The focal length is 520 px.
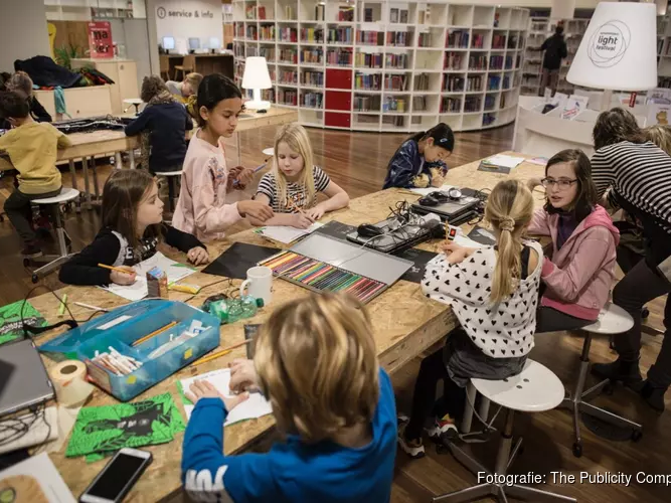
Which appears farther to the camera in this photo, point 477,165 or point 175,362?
point 477,165

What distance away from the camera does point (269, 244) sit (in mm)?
2286

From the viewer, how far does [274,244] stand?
90.1 inches

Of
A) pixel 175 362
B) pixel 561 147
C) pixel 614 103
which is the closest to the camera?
pixel 175 362

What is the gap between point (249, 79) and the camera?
223 inches

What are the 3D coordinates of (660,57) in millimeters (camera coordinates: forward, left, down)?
(9802, -6140, -3660)

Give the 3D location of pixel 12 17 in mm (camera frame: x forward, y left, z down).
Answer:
(6289, 3900, -2825)

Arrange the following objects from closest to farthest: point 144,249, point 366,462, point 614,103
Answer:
point 366,462, point 144,249, point 614,103

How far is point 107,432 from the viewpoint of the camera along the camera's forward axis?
121 centimetres

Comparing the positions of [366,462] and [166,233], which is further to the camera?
[166,233]

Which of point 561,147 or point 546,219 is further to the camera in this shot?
point 561,147

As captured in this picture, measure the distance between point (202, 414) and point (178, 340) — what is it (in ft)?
1.35

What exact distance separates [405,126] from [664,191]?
7211 millimetres

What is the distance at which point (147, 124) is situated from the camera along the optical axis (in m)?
4.30

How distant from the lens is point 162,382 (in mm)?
1390

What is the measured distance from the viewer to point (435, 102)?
9245 millimetres

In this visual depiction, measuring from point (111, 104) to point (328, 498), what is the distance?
7.57 metres

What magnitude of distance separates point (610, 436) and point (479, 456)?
68cm

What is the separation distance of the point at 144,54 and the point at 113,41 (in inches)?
19.4

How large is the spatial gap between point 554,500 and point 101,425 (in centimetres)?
173

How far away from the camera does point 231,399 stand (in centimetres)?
130

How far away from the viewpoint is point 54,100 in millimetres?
5974

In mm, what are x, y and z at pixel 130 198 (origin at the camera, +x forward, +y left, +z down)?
(1980, 781, -201)
